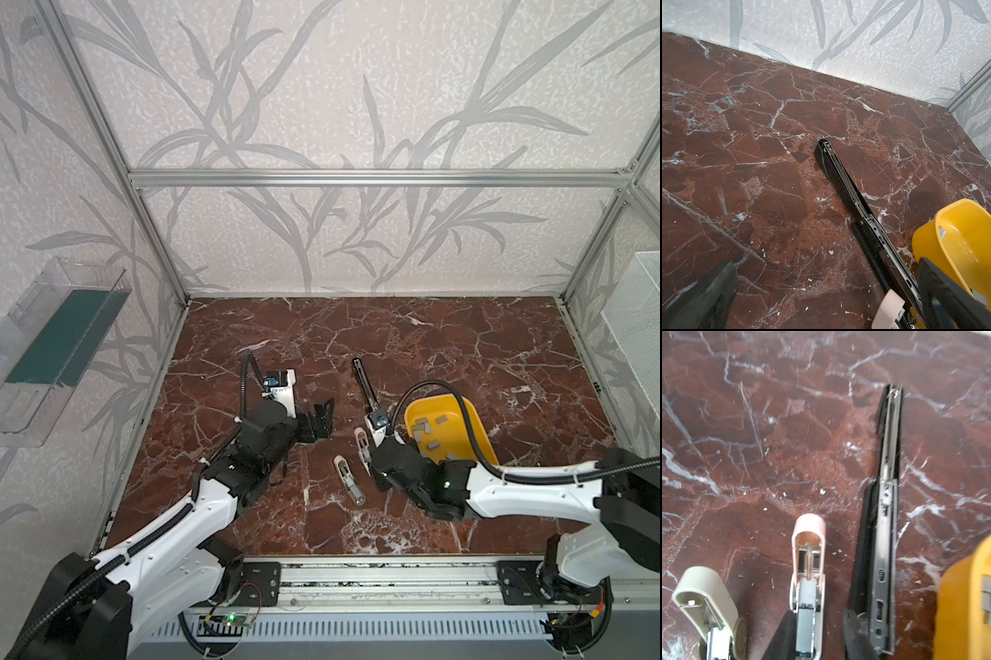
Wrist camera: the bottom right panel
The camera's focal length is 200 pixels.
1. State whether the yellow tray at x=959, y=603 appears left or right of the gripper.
right
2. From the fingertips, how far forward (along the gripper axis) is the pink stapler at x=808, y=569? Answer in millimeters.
54 millimeters
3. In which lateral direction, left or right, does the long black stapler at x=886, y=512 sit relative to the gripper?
right
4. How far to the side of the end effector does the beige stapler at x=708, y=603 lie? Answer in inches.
2.6 inches left
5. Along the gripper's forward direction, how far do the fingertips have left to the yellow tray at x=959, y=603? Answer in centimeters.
2.8 centimeters
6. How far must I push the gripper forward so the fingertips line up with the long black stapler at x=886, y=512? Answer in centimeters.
9.7 centimeters
